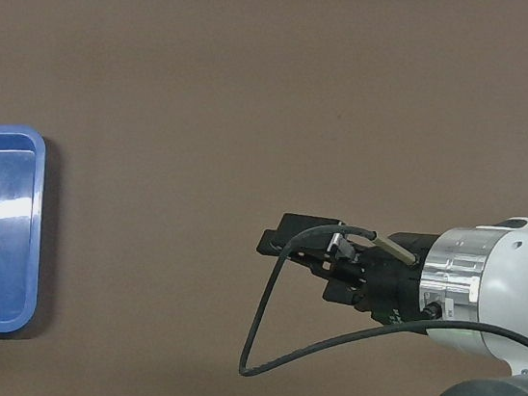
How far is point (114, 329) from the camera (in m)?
0.859
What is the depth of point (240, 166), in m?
0.893
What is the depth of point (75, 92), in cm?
90.0
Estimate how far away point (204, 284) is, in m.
0.873
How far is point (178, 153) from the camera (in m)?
0.897
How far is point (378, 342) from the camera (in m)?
0.861
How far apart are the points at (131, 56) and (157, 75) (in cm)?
4.6
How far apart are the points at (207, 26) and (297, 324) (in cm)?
43.4
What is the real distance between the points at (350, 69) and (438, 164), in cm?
18.3
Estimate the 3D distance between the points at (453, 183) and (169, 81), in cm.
41.7
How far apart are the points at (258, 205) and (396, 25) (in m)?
0.321
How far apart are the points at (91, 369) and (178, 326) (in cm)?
12.4
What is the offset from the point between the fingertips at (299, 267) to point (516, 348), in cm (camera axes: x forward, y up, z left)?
-18.5, -4.3, -14.8
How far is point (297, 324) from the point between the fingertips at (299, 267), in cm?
27.5
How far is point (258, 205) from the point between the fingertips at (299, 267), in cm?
30.6
